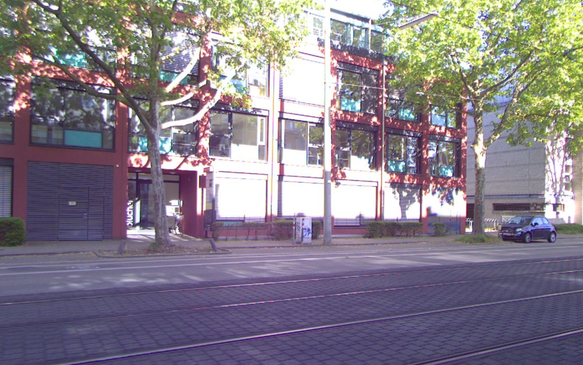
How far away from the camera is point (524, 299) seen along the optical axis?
22.5 ft

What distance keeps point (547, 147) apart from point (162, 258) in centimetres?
3475

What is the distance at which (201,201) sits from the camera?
2086 centimetres

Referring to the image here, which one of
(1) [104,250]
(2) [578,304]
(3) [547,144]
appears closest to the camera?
(2) [578,304]

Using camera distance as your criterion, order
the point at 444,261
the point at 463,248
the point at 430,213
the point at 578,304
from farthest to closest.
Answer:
the point at 430,213 → the point at 463,248 → the point at 444,261 → the point at 578,304

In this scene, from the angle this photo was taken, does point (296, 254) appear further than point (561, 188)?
No

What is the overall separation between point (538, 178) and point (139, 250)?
33425 millimetres

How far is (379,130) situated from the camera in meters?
27.1

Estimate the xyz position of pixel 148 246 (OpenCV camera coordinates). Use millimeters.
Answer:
(-4712, 2021, 14398)

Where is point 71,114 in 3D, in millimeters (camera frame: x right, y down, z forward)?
(-12888, -3855, 25761)

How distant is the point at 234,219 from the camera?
1997 centimetres

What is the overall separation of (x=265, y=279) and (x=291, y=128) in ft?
69.2

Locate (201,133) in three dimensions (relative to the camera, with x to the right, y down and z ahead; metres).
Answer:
(-4.29, -2.21, 20.99)

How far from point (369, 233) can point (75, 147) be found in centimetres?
1516

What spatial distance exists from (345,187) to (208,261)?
15.1 meters

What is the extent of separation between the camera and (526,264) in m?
11.4

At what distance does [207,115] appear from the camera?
70.2 feet

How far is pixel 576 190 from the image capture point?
123ft

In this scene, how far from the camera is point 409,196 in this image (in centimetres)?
2840

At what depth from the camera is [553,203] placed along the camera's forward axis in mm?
37350

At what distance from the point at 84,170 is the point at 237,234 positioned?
7027 mm

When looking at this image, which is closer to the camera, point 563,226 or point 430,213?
point 430,213
